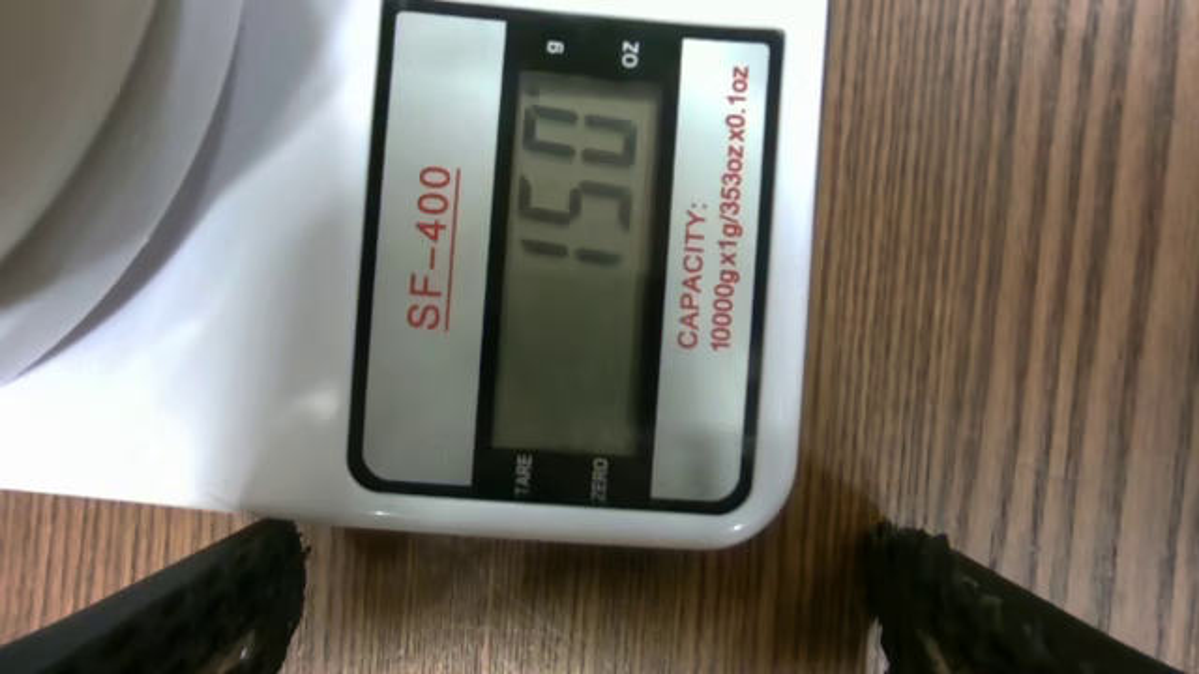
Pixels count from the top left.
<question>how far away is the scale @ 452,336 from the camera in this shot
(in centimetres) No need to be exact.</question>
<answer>~8 centimetres</answer>
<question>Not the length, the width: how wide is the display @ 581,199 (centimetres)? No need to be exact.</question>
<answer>~2 centimetres</answer>
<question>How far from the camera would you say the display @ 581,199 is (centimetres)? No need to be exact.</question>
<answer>~8 centimetres</answer>
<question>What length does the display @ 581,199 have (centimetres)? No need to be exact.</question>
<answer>~5 centimetres</answer>
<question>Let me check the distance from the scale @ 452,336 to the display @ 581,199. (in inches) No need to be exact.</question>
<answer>~1 inch</answer>
